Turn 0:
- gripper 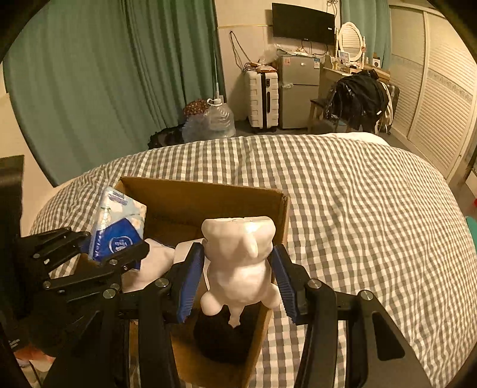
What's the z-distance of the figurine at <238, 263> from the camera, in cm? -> 10.3
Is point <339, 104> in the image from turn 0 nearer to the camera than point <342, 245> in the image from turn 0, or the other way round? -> point <342, 245> in the image from turn 0
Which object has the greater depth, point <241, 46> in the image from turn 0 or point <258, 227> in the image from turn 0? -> point <241, 46> in the image from turn 0
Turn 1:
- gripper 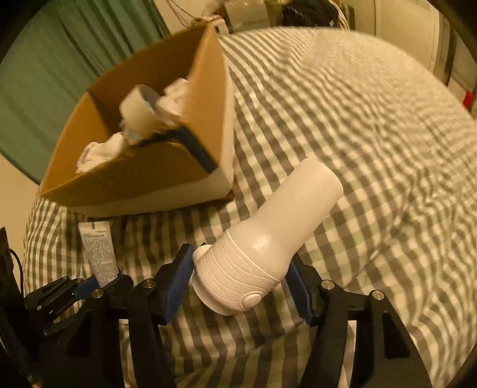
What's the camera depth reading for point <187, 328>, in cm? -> 13.6
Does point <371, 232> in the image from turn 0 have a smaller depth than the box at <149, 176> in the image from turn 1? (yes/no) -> No
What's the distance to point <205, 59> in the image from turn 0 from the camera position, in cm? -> 153.8
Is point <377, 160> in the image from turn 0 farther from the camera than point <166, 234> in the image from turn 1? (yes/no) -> Yes
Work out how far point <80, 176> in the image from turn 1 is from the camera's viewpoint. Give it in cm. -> 10.1
